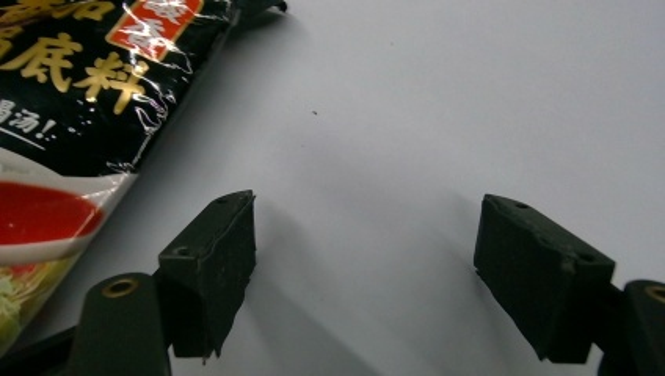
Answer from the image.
Estimate the distance from the camera to the spot at pixel (610, 122).
Answer:
Relative to the camera, the spot at pixel (610, 122) sits at a depth of 13.9 cm.
Estimate the distance from the camera to the spot at pixel (452, 307).
Answer:
Relative to the camera, the spot at pixel (452, 307) sits at a depth of 10.1 cm.
Estimate the distance from the camera to the spot at pixel (483, 21).
Answer:
Relative to the camera, the spot at pixel (483, 21) sits at a depth of 16.8 cm.
Estimate the distance from the camera to the spot at pixel (447, 235).
Answer:
Relative to the camera, the spot at pixel (447, 235) sits at a depth of 11.2 cm.
Estimate the distance from the camera to the spot at pixel (590, 163).
Answer:
Relative to the camera, the spot at pixel (590, 163) sits at a depth of 12.9 cm.
Estimate the distance from the camera to the spot at pixel (537, 18).
Answer:
Relative to the camera, the spot at pixel (537, 18) sits at a depth of 17.2 cm.
